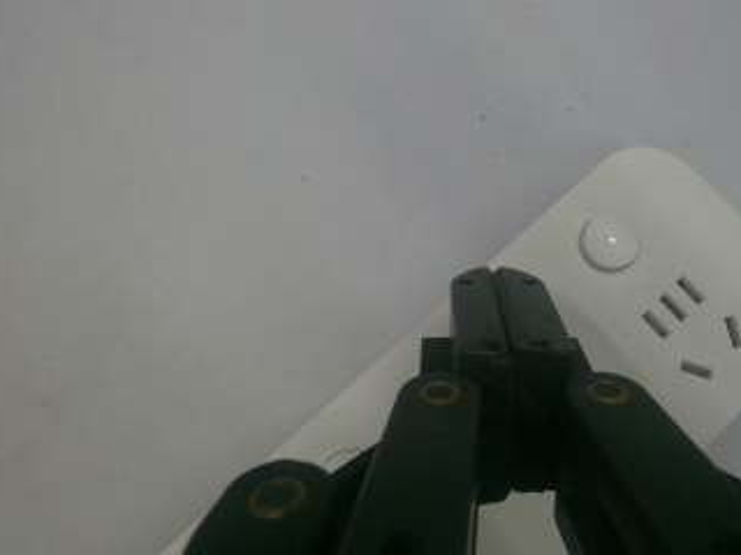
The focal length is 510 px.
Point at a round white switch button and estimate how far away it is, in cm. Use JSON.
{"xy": [610, 243], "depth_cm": 12.8}
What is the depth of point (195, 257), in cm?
15.5
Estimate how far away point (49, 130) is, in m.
0.162
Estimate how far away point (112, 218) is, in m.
0.156
